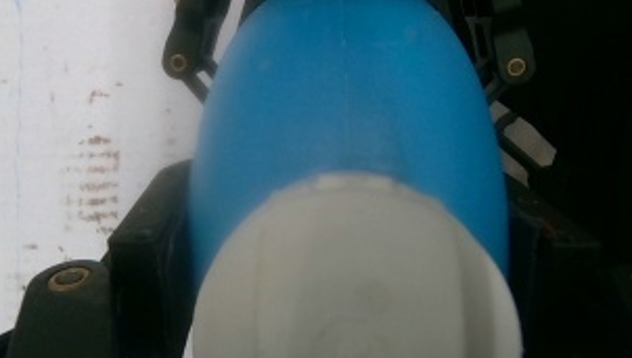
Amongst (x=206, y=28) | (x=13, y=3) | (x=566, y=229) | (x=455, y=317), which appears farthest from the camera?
(x=13, y=3)

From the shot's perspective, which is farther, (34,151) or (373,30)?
(34,151)

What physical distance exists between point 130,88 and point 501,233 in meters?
0.31

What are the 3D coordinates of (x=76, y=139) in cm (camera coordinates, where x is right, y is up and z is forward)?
(-17.7, 2.9, 32.2)

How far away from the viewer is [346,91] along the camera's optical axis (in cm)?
6.5

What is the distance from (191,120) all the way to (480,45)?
0.23 m

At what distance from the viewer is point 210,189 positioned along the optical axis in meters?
0.07

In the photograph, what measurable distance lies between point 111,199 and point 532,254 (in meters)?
0.31

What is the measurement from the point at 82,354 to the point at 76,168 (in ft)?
1.01

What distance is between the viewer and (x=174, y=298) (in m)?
0.07

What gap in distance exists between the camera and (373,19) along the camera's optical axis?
0.07 meters

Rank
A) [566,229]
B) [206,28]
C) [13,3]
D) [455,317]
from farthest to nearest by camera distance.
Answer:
[13,3], [206,28], [566,229], [455,317]

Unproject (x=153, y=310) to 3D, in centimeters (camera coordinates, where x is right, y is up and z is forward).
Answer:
(-2.6, -2.1, 7.2)

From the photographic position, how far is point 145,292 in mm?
71

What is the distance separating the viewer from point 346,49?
0.07m

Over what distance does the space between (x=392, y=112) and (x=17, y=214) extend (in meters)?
0.35

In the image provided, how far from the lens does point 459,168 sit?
0.07 meters

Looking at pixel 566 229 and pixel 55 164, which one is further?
pixel 55 164

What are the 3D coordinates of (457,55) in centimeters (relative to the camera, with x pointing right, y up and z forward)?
(2.2, 1.9, 7.2)

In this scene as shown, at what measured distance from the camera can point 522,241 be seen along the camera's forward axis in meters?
0.08

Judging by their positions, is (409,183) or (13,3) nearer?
(409,183)

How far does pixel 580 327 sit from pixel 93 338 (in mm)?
72

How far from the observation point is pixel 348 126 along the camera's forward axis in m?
0.06
